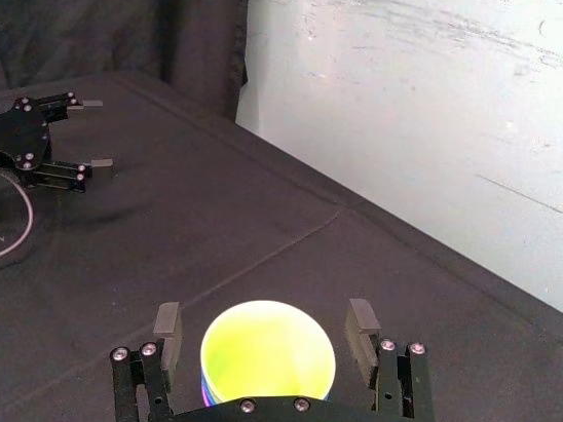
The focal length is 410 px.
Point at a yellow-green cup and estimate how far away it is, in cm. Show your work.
Location: (265, 348)
Edges: (200, 354), (332, 347)
Apparent span = √((332 - 200)² + (354 - 347)²) = 132 px
True span ≈ 6.5 cm
Distance = focal length × true span / apparent span = 410 × 6.5 / 132 = 20.2 cm
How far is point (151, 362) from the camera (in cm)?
15.1
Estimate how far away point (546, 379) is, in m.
0.300
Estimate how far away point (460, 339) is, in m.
0.325
